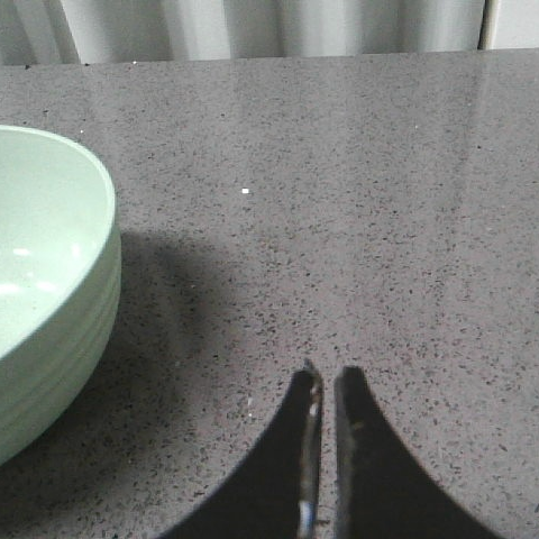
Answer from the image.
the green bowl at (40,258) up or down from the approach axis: down
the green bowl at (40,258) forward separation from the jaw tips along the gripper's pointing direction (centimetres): 19.6
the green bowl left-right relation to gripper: left
